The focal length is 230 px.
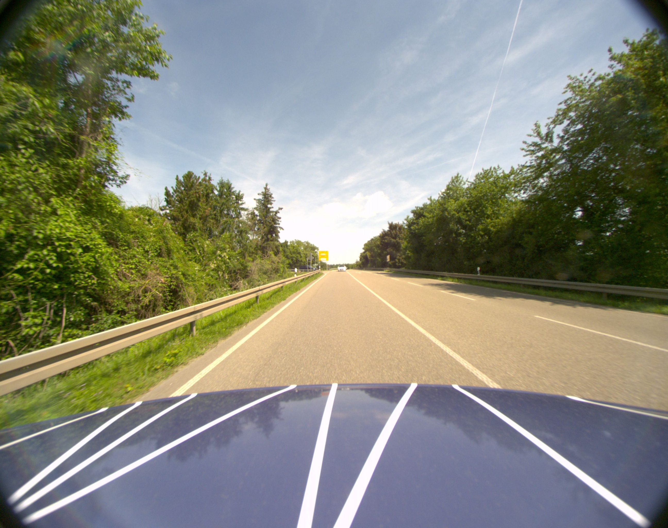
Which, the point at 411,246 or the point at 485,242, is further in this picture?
the point at 411,246

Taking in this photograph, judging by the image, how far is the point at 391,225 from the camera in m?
54.6

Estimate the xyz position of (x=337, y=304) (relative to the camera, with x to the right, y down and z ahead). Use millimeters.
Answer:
(90, 1558, 9685)

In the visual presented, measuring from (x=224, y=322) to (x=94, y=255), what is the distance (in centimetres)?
336

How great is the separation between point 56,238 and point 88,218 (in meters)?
1.23

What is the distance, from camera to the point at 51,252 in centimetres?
471

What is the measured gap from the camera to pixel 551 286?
11344 millimetres

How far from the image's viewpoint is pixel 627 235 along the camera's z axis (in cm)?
1046

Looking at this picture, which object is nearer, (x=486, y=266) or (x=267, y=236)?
(x=486, y=266)

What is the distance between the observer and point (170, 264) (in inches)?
370

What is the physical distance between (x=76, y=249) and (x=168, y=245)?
4329 millimetres

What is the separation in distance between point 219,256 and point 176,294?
192 inches

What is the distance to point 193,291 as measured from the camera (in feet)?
38.7

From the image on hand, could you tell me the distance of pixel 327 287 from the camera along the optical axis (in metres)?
16.9

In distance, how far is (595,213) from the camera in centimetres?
1243

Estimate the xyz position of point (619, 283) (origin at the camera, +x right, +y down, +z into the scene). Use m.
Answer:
(12.43, 0.73, 10.25)

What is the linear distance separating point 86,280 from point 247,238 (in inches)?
819

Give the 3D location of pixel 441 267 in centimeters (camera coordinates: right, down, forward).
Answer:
(1241, 17, 2746)

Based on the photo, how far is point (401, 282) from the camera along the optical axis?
63.9 ft

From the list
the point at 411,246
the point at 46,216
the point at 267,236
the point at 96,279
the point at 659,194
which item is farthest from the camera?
the point at 411,246

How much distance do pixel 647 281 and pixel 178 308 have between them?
2121cm

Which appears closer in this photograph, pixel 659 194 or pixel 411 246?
pixel 659 194

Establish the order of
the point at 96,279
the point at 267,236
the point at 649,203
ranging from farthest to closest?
the point at 267,236, the point at 649,203, the point at 96,279
